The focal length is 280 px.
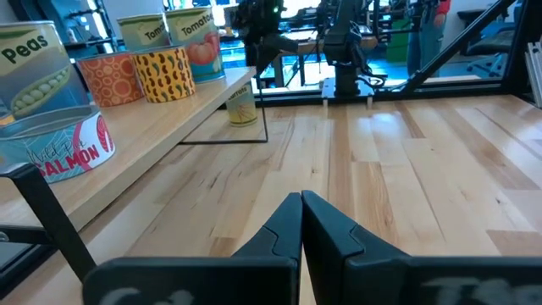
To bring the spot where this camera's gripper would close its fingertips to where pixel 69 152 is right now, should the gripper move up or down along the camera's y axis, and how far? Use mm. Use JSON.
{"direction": "up", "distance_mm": 21}

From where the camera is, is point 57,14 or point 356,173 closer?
point 356,173

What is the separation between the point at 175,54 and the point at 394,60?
11.829ft

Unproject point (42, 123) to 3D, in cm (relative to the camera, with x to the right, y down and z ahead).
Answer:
(-17.4, -2.4, 20.4)

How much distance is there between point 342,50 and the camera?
628mm

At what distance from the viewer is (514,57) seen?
582 millimetres

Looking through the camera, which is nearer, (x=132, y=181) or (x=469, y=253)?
(x=132, y=181)

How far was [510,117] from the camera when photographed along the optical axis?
51.4cm

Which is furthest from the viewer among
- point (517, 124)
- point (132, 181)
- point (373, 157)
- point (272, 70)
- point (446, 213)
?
point (272, 70)

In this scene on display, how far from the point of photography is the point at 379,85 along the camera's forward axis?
689mm

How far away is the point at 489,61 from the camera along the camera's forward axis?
10.881 ft

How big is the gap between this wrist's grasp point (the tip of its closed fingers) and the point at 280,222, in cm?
3.4

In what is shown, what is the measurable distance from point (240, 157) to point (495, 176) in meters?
0.385

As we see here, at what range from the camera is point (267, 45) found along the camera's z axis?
0.494 m

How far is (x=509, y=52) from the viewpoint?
59.1cm

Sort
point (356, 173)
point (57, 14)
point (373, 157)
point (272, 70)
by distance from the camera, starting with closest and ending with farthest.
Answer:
point (356, 173)
point (373, 157)
point (272, 70)
point (57, 14)

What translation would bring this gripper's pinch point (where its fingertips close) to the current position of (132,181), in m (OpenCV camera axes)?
(-0.107, -0.001, 0.078)

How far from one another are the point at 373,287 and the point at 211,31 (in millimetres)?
402

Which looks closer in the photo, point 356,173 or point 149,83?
point 149,83

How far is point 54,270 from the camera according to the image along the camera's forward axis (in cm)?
30.8

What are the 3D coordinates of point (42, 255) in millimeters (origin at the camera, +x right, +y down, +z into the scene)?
(-275, 119, 324)

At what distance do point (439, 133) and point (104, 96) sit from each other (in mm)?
533

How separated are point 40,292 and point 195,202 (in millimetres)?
186

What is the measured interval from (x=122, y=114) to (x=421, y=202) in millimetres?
370

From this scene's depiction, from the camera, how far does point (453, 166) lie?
0.398 metres

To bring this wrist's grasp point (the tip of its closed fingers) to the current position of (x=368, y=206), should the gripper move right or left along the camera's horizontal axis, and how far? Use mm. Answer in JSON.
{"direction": "right", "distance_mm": 110}

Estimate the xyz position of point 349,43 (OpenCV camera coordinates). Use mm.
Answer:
(173, -255, 624)
